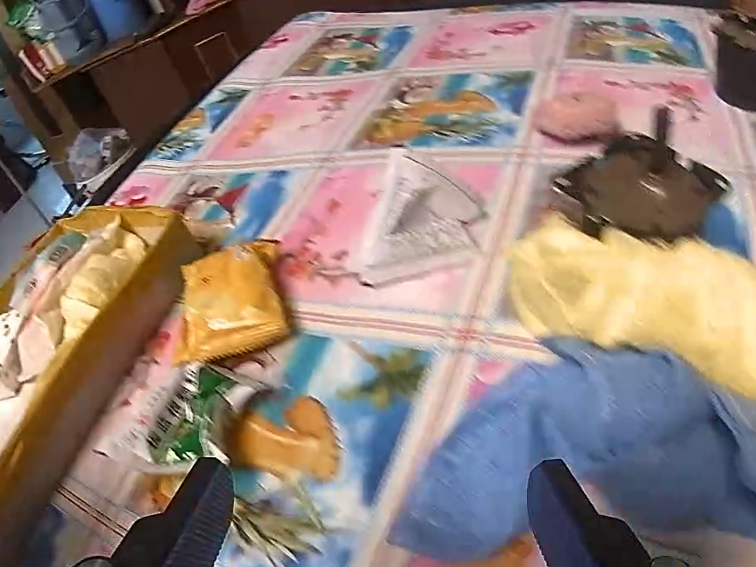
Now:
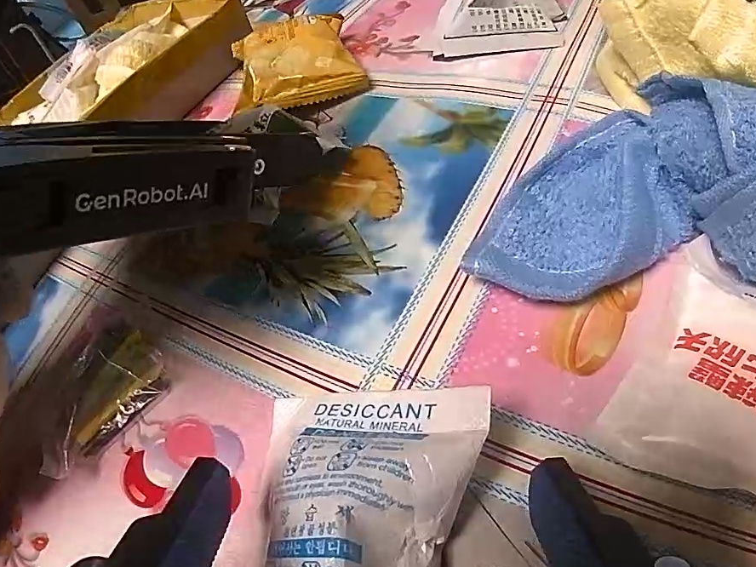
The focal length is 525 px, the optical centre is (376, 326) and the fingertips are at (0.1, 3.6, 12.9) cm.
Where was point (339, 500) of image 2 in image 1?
out of view
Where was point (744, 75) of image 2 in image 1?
[630, 346]
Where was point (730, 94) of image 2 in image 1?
[608, 381]
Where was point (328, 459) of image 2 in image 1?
out of view
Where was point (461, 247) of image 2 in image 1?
[390, 508]
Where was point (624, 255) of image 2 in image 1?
[521, 518]
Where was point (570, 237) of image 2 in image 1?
[478, 501]
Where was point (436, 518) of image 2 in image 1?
out of view
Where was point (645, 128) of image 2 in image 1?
[544, 386]
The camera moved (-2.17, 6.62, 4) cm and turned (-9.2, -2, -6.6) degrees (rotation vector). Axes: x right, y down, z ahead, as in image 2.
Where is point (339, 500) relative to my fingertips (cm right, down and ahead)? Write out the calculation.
Match in image 1: out of view, so can't triangulate
Estimated depth ≈ 10.5 cm
Right of the camera = (x − centre x) × depth ÷ focal length = (339 − 376) × 10.5 ÷ 525 = -0.7 cm
Down from the camera = (y − centre y) × depth ÷ focal length = (500 − 326) × 10.5 ÷ 525 = 3.5 cm
From the fingertips = (right, down, depth) − fingertips = (-0.7, 3.5, 10.5) − (0.1, 3.6, 12.9) = (-0.8, -0.1, -2.4) cm
Would closing now pinch that exact spot? yes
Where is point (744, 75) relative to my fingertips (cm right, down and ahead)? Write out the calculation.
Match in image 1: (630, 346)
Lens distortion: too large to triangulate
Estimated depth ≈ 11.5 cm
Right of the camera ≈ 11.0 cm
Down from the camera ≈ -7.5 cm
From the fingertips = (right, down, depth) − fingertips = (11.0, -7.5, 11.5) − (0.1, 3.6, 12.9) = (10.9, -11.1, -1.4) cm
Would closing now pinch that exact spot? no
